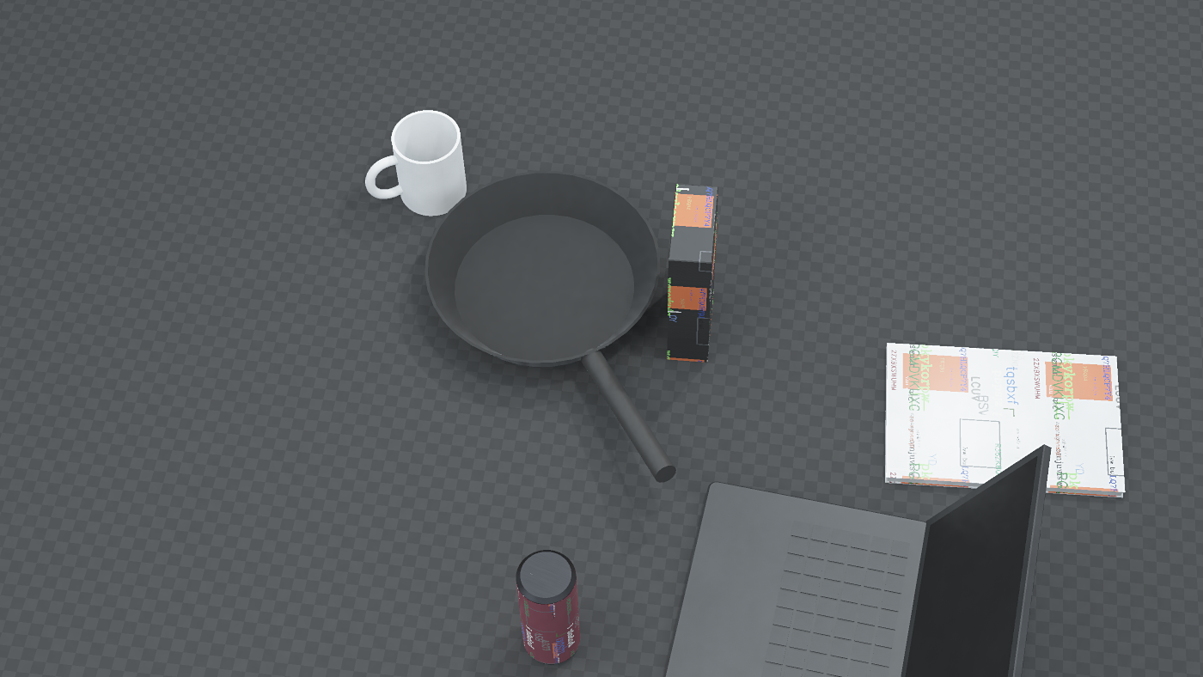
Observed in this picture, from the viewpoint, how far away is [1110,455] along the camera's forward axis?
78.70 inches

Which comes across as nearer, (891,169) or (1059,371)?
(1059,371)

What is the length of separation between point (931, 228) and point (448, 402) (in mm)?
542

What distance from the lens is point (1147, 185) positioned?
2192 millimetres

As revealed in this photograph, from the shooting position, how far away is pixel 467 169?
2.22 m

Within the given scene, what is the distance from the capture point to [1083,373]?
6.730ft

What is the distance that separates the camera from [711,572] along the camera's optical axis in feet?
6.36

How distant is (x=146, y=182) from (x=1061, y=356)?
98.2 centimetres

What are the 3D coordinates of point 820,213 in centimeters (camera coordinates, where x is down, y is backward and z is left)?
(-13.2, -218.0, -23.1)

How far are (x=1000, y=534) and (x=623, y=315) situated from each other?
0.49m

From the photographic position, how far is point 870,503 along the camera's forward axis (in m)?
1.99

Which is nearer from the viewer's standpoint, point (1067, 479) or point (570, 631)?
point (570, 631)

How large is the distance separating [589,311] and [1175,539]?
0.62m

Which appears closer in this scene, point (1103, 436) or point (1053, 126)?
point (1103, 436)

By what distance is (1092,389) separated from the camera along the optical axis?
2.04 metres

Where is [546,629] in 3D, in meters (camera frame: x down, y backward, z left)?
(0.259, -1.835, 0.049)

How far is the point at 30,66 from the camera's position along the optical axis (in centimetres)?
231.5
